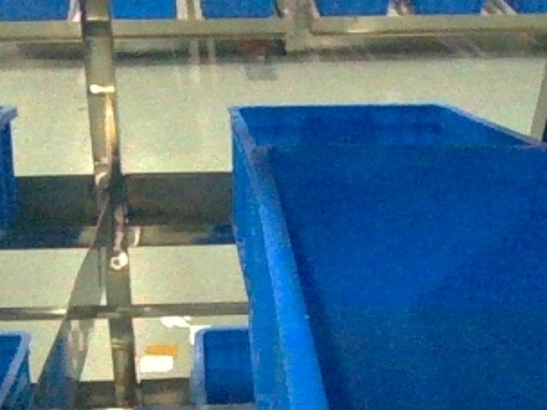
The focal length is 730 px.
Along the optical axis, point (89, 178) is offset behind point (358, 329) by 0.375 metres.
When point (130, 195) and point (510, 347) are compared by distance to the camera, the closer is point (510, 347).
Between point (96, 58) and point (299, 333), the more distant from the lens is point (96, 58).
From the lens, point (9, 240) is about 0.991 metres away.
